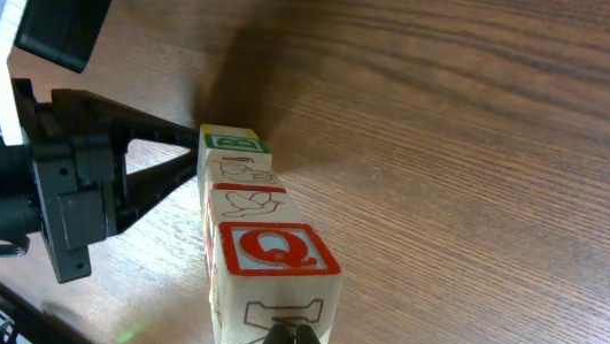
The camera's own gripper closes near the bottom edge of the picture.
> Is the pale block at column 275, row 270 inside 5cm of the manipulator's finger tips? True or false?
True
